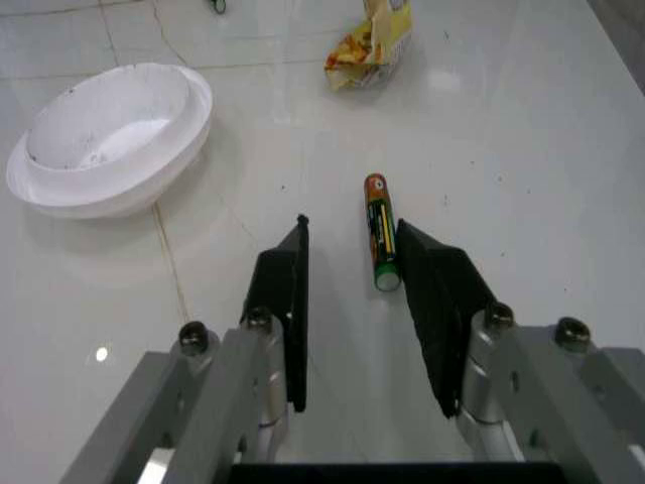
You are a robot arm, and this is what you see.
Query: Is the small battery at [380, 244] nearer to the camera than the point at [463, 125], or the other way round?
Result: That would be the small battery at [380, 244].
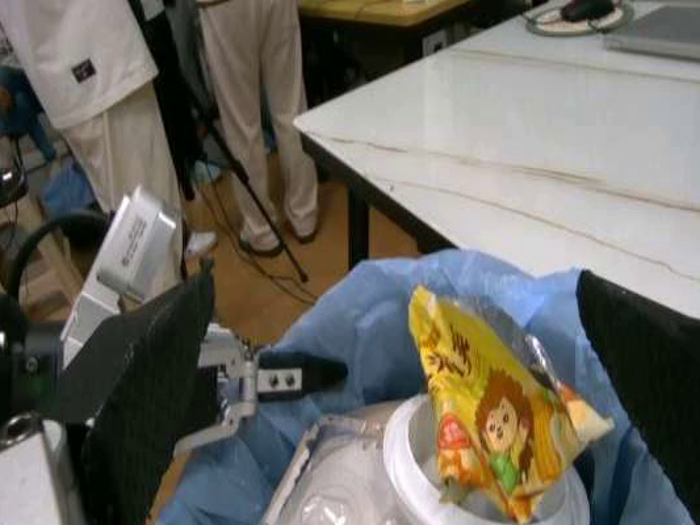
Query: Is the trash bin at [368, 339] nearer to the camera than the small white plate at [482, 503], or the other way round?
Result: That would be the small white plate.
